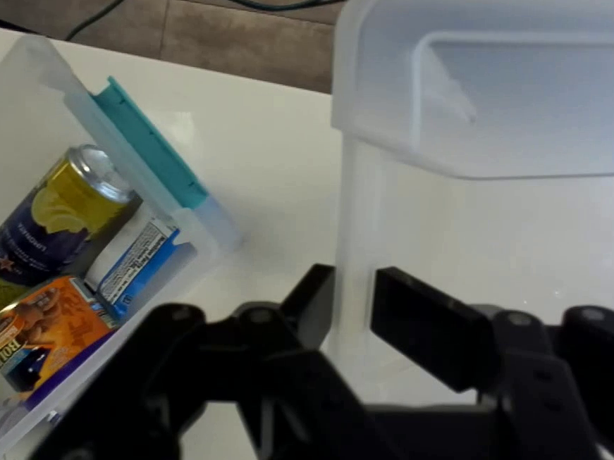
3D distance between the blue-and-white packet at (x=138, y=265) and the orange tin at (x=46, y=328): 3 in.
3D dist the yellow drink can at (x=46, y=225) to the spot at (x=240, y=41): 41 in.
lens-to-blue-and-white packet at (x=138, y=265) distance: 15 in.
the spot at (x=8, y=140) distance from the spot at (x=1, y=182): 2 in.
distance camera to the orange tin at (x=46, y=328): 13 in.
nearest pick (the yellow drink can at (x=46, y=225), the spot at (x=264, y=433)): The spot at (x=264, y=433).
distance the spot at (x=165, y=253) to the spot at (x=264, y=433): 12 in.
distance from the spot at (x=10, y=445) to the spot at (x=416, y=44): 13 in.
